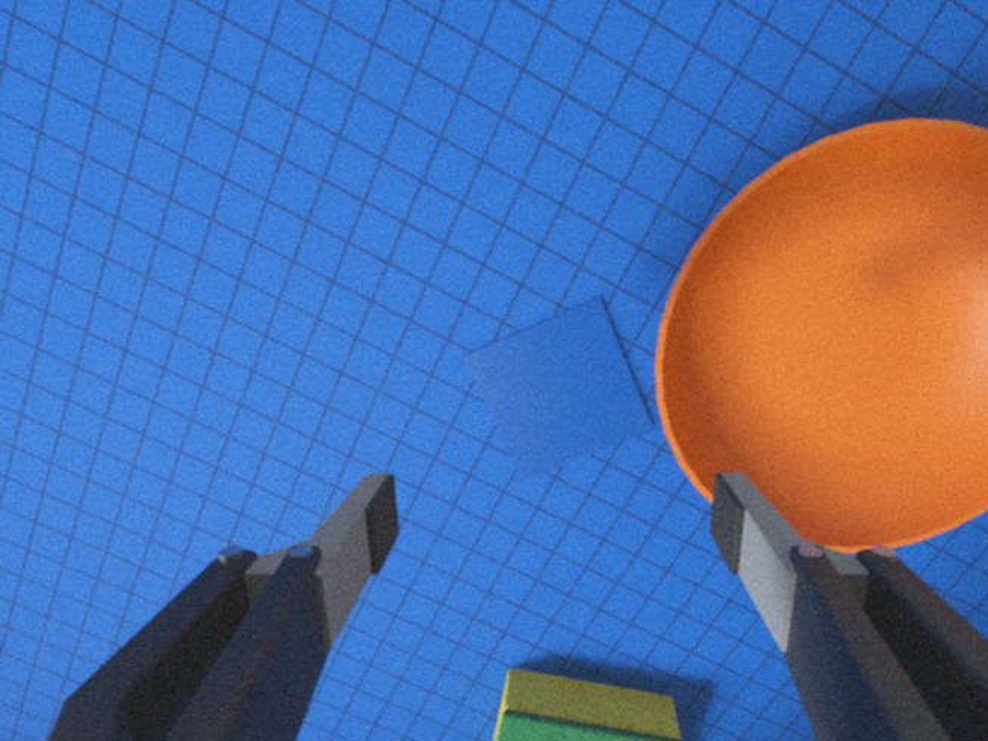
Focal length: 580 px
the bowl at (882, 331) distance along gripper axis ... 0.126 metres
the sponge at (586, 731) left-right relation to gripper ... Right
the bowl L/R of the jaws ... Right
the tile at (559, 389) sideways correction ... Right 0.003 metres
